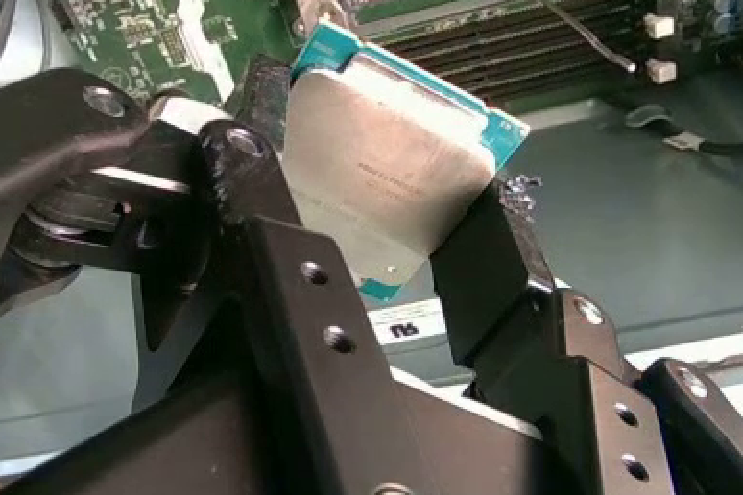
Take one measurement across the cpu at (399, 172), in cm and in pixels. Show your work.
True span ≈ 4.3 cm
Edge pixels: (290, 83), (459, 221)
Apparent span = √((459 − 290)² + (221 − 83)²) = 218 px
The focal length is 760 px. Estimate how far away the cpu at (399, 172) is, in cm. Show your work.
Depth = focal length × true span ÷ apparent span = 760 × 4.3 ÷ 218 = 15.0 cm
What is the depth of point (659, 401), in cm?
10.6
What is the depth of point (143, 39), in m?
0.314
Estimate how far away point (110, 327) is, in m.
0.293
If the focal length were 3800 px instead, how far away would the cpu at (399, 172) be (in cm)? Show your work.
Depth = focal length × true span ÷ apparent span = 3800 × 4.3 ÷ 218 = 75.0 cm
